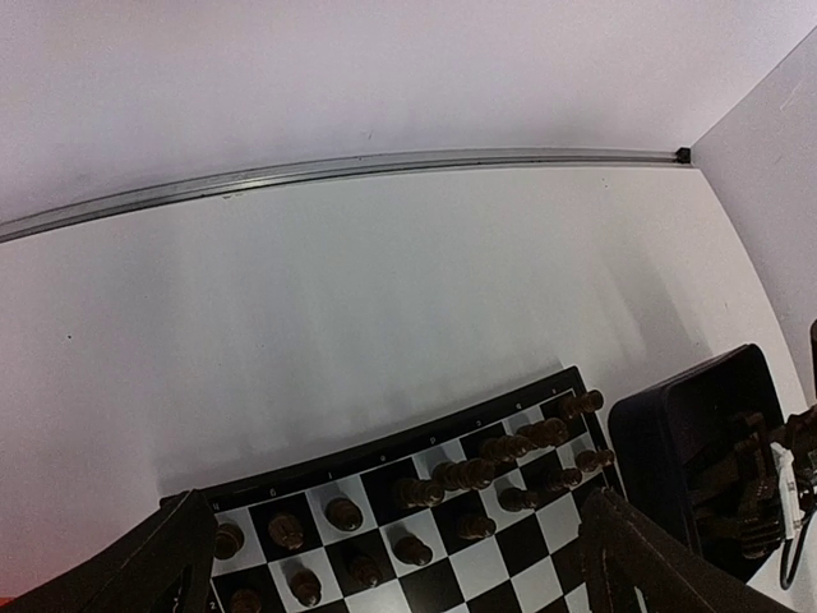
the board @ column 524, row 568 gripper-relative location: Right by 3.1 inches, then down by 6.2 inches, then forward by 2.8 inches.
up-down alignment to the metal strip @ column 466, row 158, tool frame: Up by 1.6 inches.
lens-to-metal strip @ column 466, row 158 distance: 15.3 inches.
